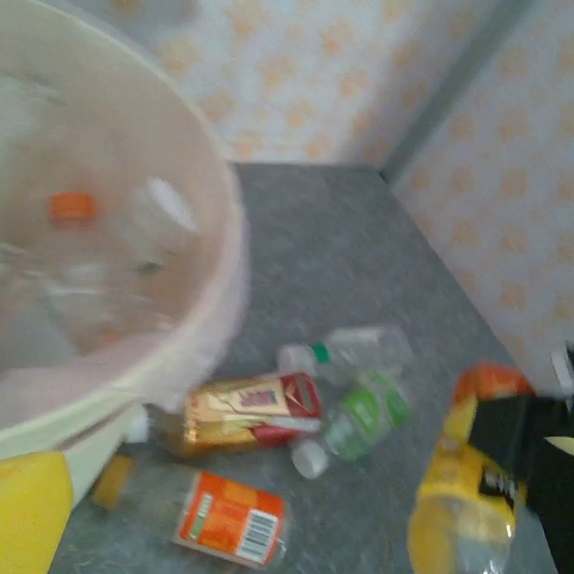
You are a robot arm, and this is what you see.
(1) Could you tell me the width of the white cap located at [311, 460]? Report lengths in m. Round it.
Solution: 0.03
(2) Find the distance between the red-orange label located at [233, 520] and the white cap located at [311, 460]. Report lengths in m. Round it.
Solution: 0.10
